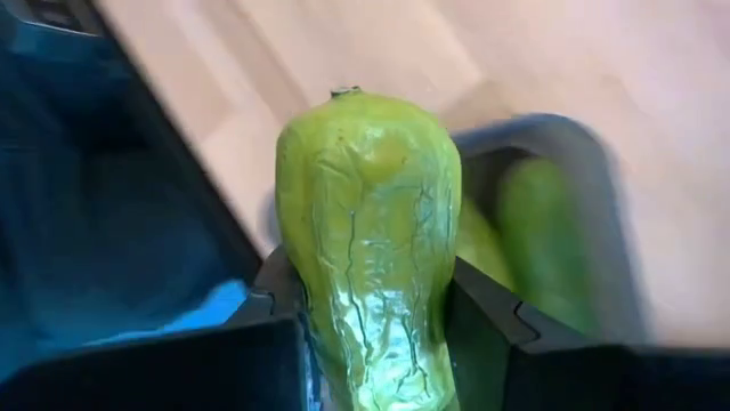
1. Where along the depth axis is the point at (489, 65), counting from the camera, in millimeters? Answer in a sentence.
The camera sees the point at (489, 65) at a depth of 227mm.
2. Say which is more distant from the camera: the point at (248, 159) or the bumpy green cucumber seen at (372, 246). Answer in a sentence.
Of the point at (248, 159) and the bumpy green cucumber seen at (372, 246), the one farther from the camera is the point at (248, 159).
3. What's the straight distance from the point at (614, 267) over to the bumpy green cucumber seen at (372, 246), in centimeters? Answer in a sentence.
The straight-line distance between the point at (614, 267) and the bumpy green cucumber seen at (372, 246) is 20.7cm.
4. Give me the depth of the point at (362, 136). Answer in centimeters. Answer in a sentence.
In camera coordinates, the point at (362, 136) has a depth of 7.3cm.
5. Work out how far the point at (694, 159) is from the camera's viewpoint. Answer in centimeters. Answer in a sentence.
Seen from the camera, the point at (694, 159) lies at a depth of 19.6cm.
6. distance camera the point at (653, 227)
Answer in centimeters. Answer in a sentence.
In this image, the depth of the point at (653, 227) is roughly 20.8cm.
